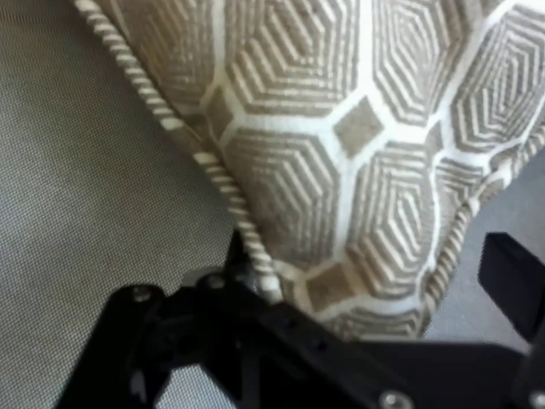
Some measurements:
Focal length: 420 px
Need the camera-distance difference: pixel (8, 185) minus pixel (333, 127).
0.080 m

Any idea how far pixel (120, 92) is from pixel (146, 183)?
0.050 m

Let me check the distance from pixel (333, 127) to pixel (151, 158).
0.122 m

Along the viewing direction, how far away is pixel (120, 92)?
0.219 m

How far do you reckon pixel (446, 299) is from pixel (63, 345)?
0.186 m

